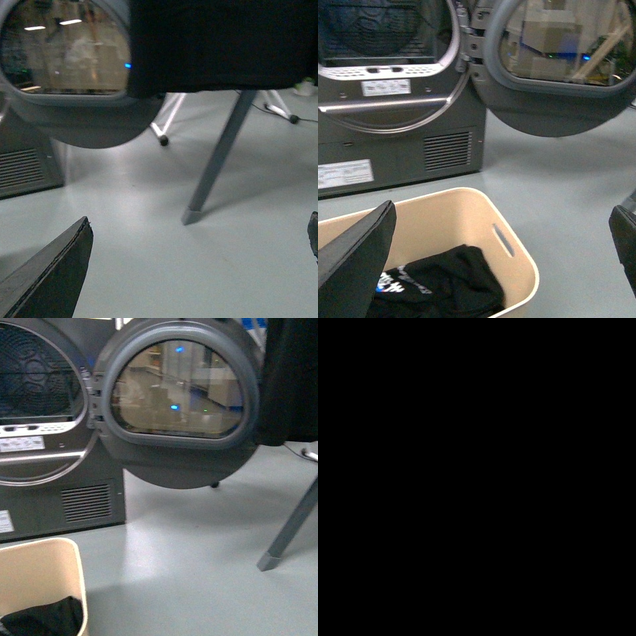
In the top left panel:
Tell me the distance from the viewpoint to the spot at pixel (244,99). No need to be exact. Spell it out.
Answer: Six hundred nineteen millimetres.
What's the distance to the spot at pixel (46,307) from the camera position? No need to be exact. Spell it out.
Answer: Seventy-one millimetres.
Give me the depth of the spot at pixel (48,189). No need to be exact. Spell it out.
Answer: One thousand thirty millimetres.
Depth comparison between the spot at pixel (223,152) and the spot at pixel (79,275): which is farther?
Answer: The spot at pixel (223,152).
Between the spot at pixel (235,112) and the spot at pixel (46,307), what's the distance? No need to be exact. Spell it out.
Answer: Six hundred thirty-six millimetres.
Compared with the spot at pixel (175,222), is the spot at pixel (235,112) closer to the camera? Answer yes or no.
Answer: Yes.
